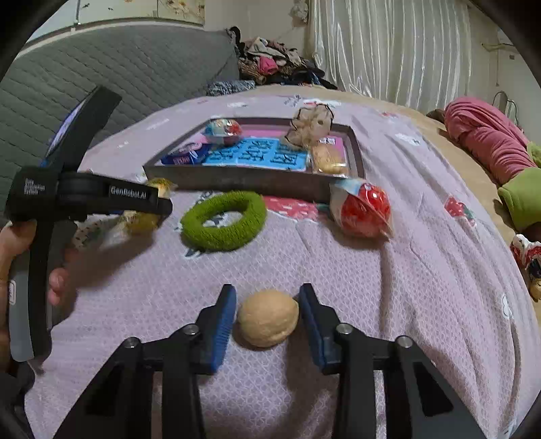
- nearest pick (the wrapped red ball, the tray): wrapped red ball
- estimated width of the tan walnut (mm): 34
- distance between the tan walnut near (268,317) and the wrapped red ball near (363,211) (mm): 112
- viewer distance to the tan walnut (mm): 99
